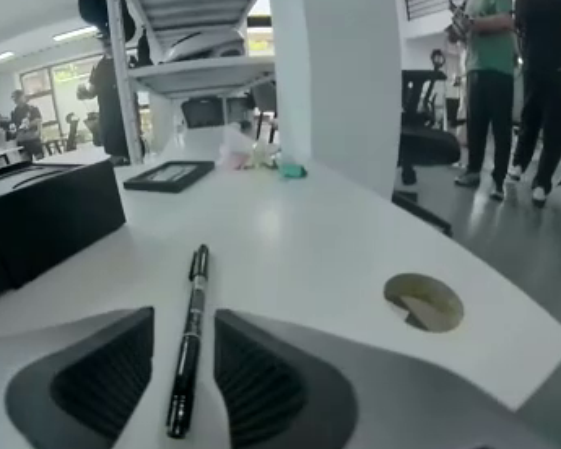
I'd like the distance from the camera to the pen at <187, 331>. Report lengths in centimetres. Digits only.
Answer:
14.0
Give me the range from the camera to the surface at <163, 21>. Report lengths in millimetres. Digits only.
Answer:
1001
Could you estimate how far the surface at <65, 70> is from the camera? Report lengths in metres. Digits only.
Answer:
2.707
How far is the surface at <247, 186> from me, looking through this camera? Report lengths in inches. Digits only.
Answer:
15.1
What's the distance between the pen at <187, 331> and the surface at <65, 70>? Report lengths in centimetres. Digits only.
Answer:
531.9
